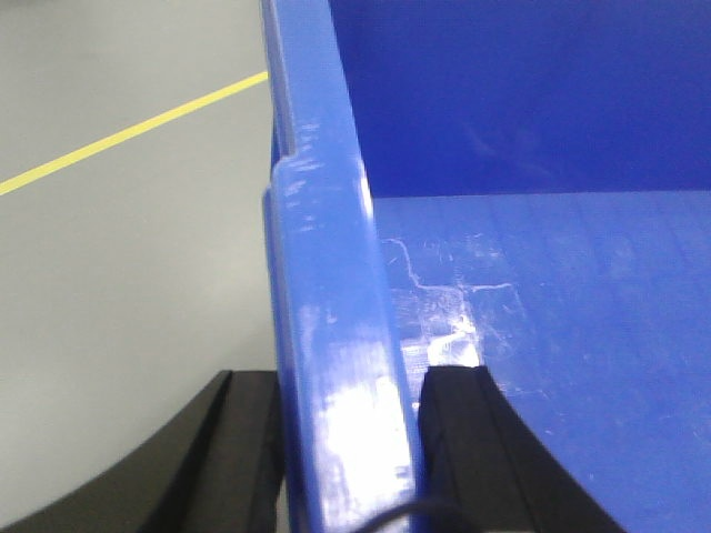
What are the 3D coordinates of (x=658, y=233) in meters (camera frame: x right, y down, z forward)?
(0.203, -0.005, 0.353)

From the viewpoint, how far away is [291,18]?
0.495 ft

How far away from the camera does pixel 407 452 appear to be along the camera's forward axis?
3.59 inches

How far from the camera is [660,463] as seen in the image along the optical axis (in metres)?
0.284

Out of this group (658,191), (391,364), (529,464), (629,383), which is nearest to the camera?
(529,464)

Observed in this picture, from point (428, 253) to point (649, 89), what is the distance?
0.144 metres

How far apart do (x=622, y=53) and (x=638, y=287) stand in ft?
0.468

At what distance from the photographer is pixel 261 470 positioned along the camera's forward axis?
84 mm

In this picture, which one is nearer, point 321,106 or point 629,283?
point 321,106

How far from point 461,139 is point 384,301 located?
0.204 metres

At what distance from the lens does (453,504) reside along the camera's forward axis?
7.5cm

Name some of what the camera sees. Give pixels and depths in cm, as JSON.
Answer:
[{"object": "blue bin", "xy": [533, 333], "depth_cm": 30.9}]

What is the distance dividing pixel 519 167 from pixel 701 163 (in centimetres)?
11.0

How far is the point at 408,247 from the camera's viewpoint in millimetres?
330

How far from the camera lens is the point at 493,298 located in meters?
0.315

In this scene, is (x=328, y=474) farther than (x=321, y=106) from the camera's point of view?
No

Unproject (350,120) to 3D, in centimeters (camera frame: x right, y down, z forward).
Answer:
(0.2, -2.7, 12.2)

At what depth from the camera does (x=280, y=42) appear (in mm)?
134
